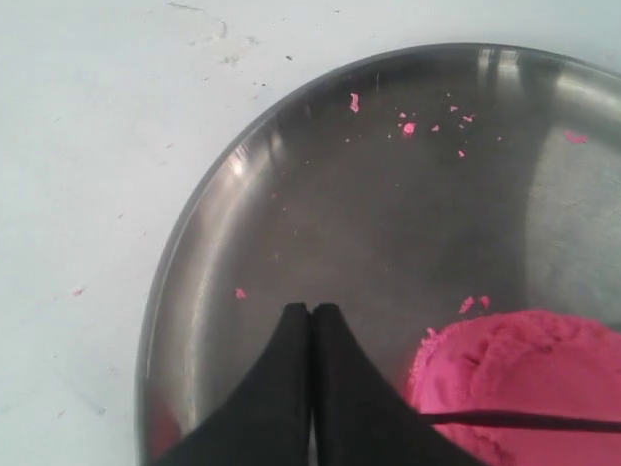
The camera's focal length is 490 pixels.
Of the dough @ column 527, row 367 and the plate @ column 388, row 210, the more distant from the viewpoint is the plate.
